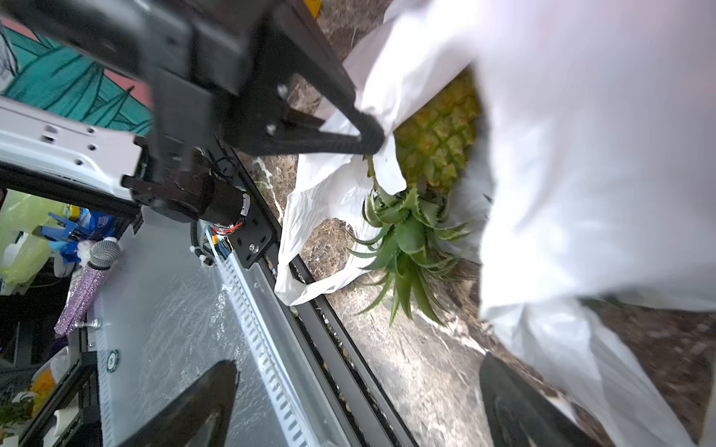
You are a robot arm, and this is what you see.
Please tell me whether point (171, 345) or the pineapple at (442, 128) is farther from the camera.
Point (171, 345), I'd say.

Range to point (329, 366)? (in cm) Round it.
Estimated at 28 centimetres.

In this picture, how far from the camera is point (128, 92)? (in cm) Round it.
I'd say 48 centimetres.

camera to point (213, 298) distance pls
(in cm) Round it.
Looks like 40 centimetres.

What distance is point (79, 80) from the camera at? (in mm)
436 millimetres from the camera.

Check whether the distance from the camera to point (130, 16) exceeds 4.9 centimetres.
Yes

